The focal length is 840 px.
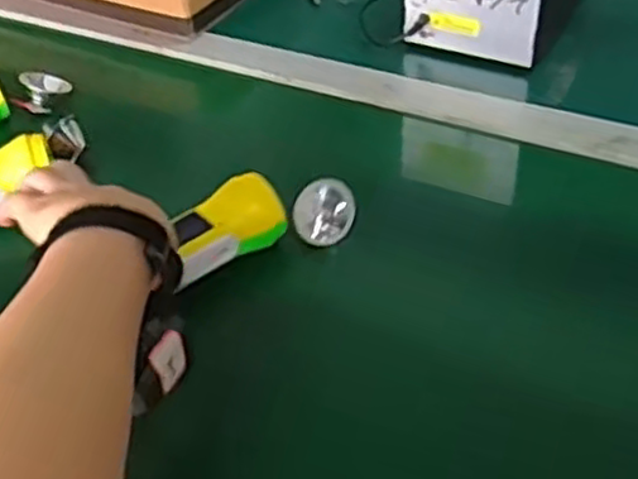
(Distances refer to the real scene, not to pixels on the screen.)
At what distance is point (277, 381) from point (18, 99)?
35.4 cm

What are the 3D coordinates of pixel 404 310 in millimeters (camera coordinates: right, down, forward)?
(104, 85, 1029)

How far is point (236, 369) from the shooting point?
54.2cm

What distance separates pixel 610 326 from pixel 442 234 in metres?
0.224

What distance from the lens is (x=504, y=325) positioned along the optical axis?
964 millimetres

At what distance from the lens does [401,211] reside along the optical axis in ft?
3.412

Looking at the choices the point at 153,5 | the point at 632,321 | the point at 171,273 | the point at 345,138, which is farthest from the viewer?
the point at 345,138

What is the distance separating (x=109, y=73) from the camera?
0.871 m

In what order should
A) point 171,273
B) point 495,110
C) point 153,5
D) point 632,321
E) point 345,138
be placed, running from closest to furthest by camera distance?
point 171,273 < point 495,110 < point 153,5 < point 632,321 < point 345,138

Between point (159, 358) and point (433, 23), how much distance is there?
1.478ft

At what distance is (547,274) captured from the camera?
94.4 cm

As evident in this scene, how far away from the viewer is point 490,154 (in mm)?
800

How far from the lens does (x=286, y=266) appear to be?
57.1cm

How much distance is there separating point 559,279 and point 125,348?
67.8cm

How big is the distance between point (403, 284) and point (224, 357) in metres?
0.518

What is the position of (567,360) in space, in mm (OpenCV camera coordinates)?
(264, 128, 910)

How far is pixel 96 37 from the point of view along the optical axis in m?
0.854

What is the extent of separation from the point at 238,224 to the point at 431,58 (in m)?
0.309

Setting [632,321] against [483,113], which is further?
[632,321]

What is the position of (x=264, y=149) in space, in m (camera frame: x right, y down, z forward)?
(-0.066, -0.108, 1.010)

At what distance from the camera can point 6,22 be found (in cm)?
89.8

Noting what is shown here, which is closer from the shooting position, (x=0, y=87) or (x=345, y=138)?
(x=0, y=87)
